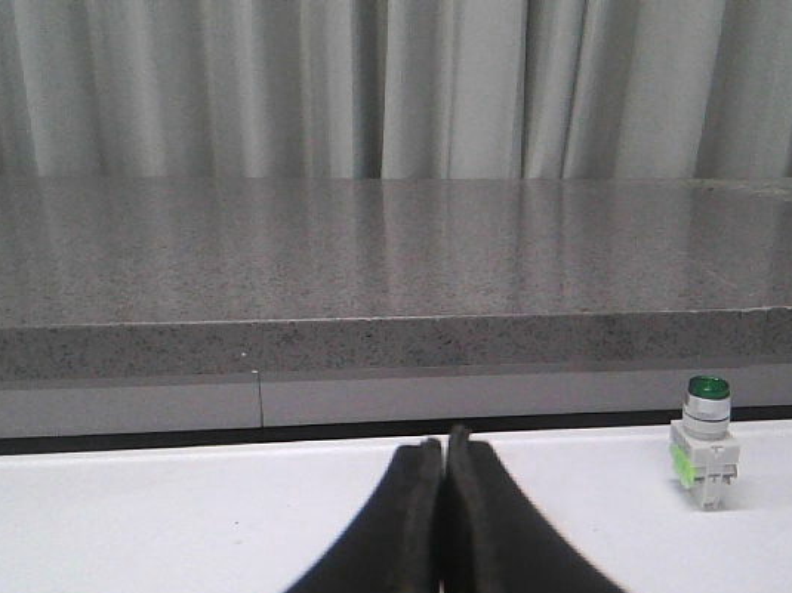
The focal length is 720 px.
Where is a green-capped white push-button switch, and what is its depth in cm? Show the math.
Location: (705, 463)
Opposite edges: (704, 376), (704, 509)
Apparent size = 509 - 376 = 133 px
Physical size ≈ 8.4 cm
Depth = focal length × physical size / apparent size = 720 × 8.4 / 133 = 45.5 cm
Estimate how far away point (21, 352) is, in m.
0.485
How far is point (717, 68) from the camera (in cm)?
111.8
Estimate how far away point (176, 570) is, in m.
0.402
